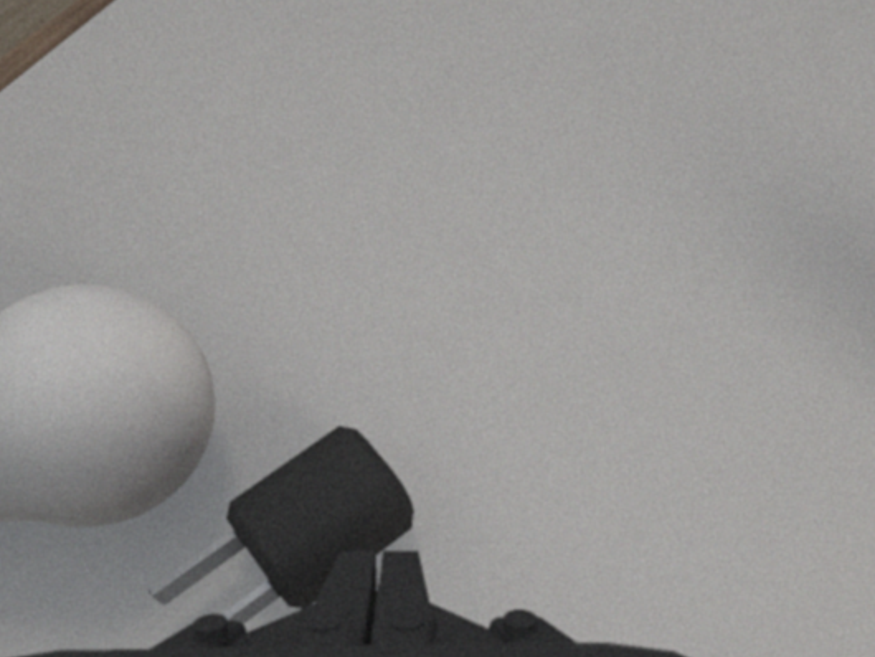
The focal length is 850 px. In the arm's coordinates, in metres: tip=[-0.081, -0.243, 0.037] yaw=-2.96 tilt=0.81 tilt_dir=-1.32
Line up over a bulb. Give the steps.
Bulb: pixel (63, 413)
Spot straight below the gripper: (398, 632)
Gap right in the image: about -0.052 m
Gap up in the image: about 0.027 m
Image right, in the arm's axes = (cos(yaw), sin(yaw)) = (cos(-2.96), sin(-2.96)) = (-0.984, -0.181)
Image up, in the arm's axes = (-sin(yaw), cos(yaw)) = (0.181, -0.984)
Move = gap right * image right + gap up * image up = -0.052 * (-0.984, -0.181) + 0.027 * (0.181, -0.984) = (0.056, -0.017) m
Goal = tip + move = (-0.081, -0.243) + (0.056, -0.017) = (-0.025, -0.260) m
Length of the move = sqrt(0.056^2 + (-0.017)^2) = 0.059 m
Lined up to begin with (within 0.02 m)? 0.059 >= 0.02, so no
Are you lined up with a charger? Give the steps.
Charger: pixel (304, 522)
Spot straight below the gripper: (398, 632)
Gap right in the image: about -0.015 m
Gap up in the image: about 0.015 m
Image right, in the arm's axes = (cos(yaw), sin(yaw)) = (cos(-2.96), sin(-2.96)) = (-0.984, -0.181)
Image up, in the arm's axes = (-sin(yaw), cos(yaw)) = (0.181, -0.984)
Move = gap right * image right + gap up * image up = -0.015 * (-0.984, -0.181) + 0.015 * (0.181, -0.984) = (0.017, -0.012) m
Goal = tip + move = (-0.081, -0.243) + (0.017, -0.012) = (-0.064, -0.255) m
Length of the move = sqrt(0.017^2 + (-0.012)^2) = 0.021 m
Lined up (within 0.02 m)? 0.021 >= 0.02, so no
